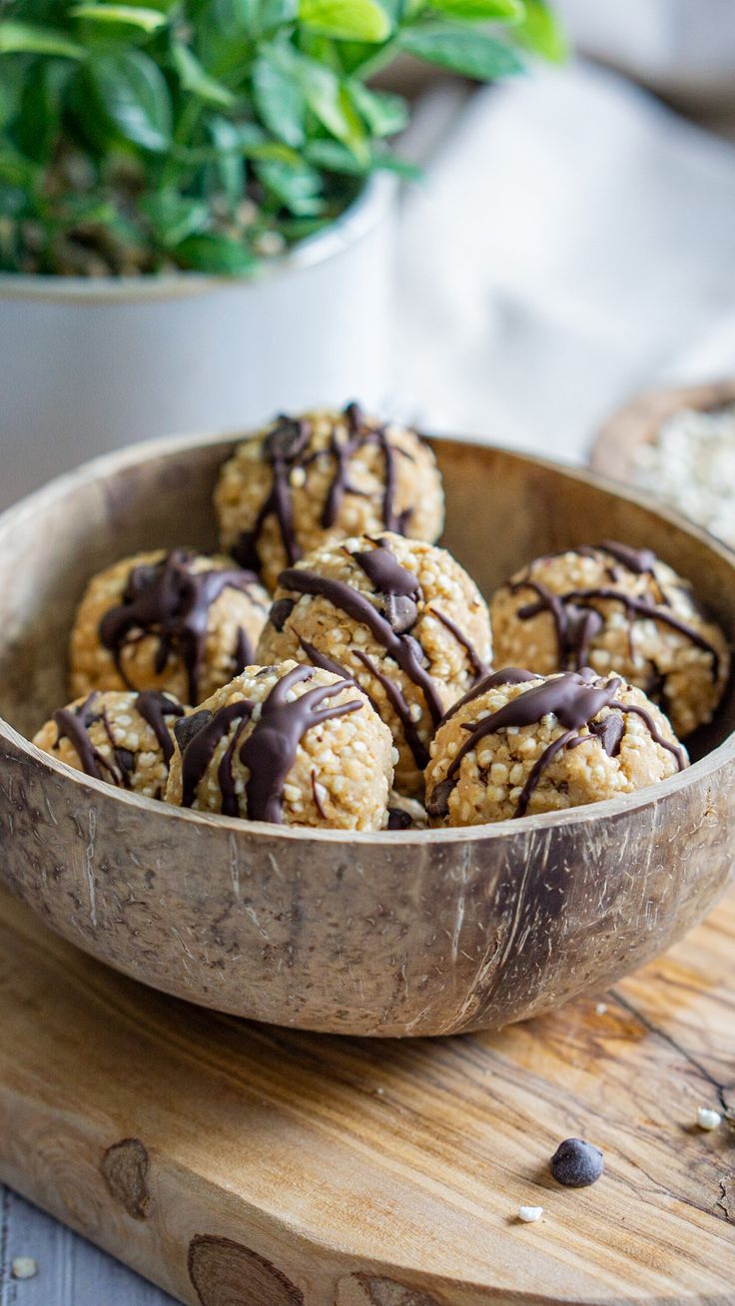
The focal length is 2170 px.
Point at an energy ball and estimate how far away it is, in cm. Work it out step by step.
Position in the image: (385, 634)
Endpoints: (310, 555), (453, 702)
Span in pixels = √((453 − 310)² + (702 − 555)²) = 205 px
Actual span ≈ 3.5 cm
Distance from the camera = focal length × actual span ÷ span in pixels = 2170 × 3.5 ÷ 205 = 37.0 cm
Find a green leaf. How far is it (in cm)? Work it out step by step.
Position in the image: (461, 51)
Endpoints: (398, 35), (523, 68)
Span in pixels = √((523 − 398)² + (68 − 35)²) = 129 px
Actual span ≈ 2.9 cm
Distance from the camera = focal length × actual span ÷ span in pixels = 2170 × 2.9 ÷ 129 = 48.8 cm
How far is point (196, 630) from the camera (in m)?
0.391
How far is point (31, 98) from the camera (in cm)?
47.1
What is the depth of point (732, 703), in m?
0.402
